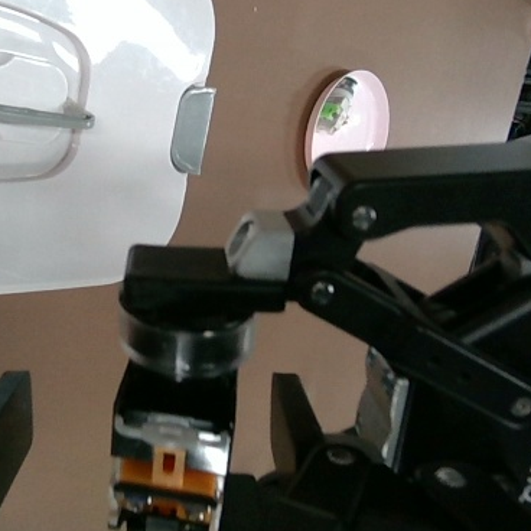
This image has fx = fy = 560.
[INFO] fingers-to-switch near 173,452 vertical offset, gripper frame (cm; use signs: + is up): -0.5
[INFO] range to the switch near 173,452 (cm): 15.3
